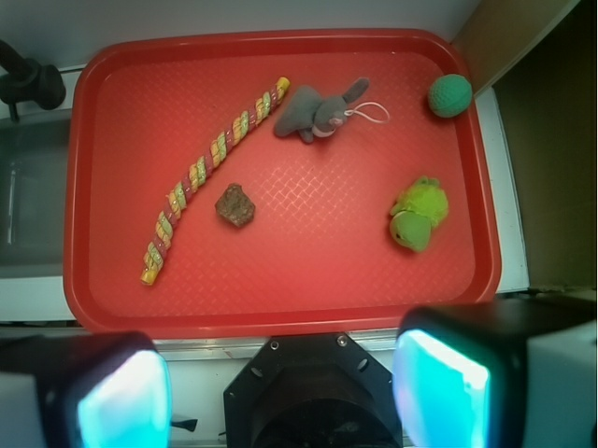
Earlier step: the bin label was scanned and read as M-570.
Q1. Distance of the green plush toy at (418,216) relative to the grey plush animal at (316,114), in centimeters? Number only.
A1. 13.0

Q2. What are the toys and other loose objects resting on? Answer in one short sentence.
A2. They are resting on a red tray with a raised rim.

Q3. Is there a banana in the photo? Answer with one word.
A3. No

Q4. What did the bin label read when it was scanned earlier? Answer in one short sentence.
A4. The bin label read M-570.

Q5. Please tell me the depth of the green plush toy at (418,216) as seen from the camera. (in centimeters) Number only.
A5. 27.3

Q6. Need depth of the red tray at (308,270) from the camera. (in centimeters) Number only.
A6. 29.0

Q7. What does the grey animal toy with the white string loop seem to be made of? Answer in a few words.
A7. Soft plush fabric

Q8. Depth reading at the grey plush animal at (316,114), in centimeters? Number only.
A8. 27.9

